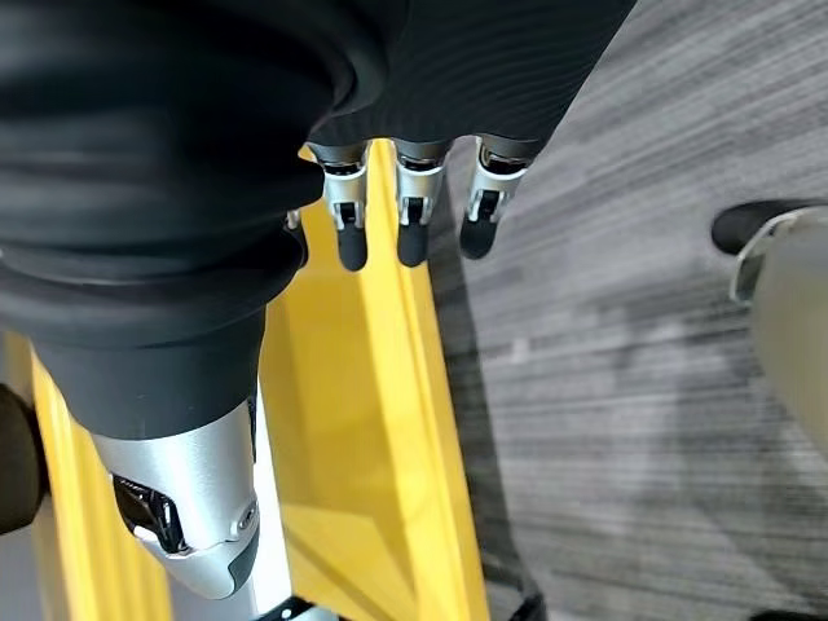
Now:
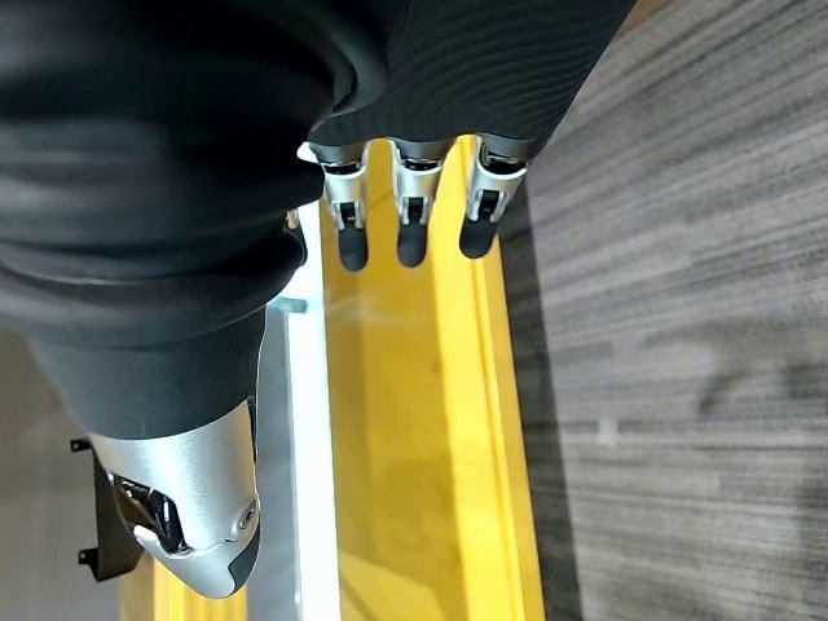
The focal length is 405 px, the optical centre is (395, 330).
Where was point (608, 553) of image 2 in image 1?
[527, 460]
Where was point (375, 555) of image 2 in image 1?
[314, 497]
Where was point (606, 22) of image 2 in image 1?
on the gripper
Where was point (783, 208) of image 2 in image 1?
[662, 123]
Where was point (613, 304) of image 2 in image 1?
[521, 230]
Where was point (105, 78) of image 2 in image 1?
on the gripper
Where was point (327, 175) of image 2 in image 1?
on the gripper
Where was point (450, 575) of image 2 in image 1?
[385, 499]
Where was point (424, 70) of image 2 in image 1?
on the gripper
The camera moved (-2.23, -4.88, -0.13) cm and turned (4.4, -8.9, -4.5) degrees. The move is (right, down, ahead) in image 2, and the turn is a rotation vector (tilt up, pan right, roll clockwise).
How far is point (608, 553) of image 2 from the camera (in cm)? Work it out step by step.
Same point in image 1: (527, 460)
Lens distortion: small
Corrected for the turn = (527, 460) rotated by (-4.4, 8.9, 4.5) degrees = (593, 519)
Shift in y = 519 - 553 = -34 px
Pixels from centre = 519 - 330 = 189 px
Depth = (focal length * move down - pixels from centre * move ahead) / shift = (405 * (-4.88) - 189 * (-0.13)) / (-34) = (-1976.4 - (-24.57)) / (-34) = -1951.83 / (-34) = 57.4 cm
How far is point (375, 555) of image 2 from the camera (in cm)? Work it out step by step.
Same point in image 1: (314, 497)
Lens distortion: small
Corrected for the turn = (314, 497) rotated by (-4.4, 8.9, 4.5) degrees = (362, 526)
Shift in y = 526 - 555 = -29 px
Pixels from centre = 526 - 330 = 196 px
Depth = (focal length * move down - pixels from centre * move ahead) / shift = (405 * (-4.88) - 196 * (-0.13)) / (-29) = (-1976.4 - (-25.48)) / (-29) = -1950.92 / (-29) = 67.3 cm
